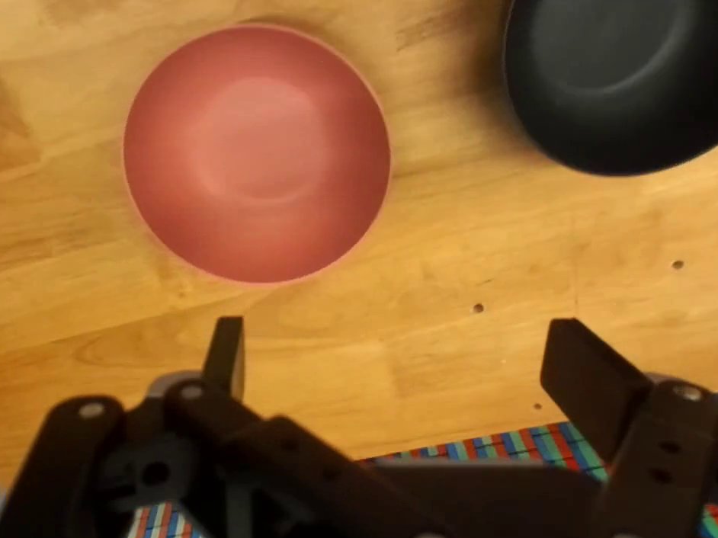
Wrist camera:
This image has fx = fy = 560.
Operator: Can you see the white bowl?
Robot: no
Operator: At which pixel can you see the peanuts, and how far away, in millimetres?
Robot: peanuts not found
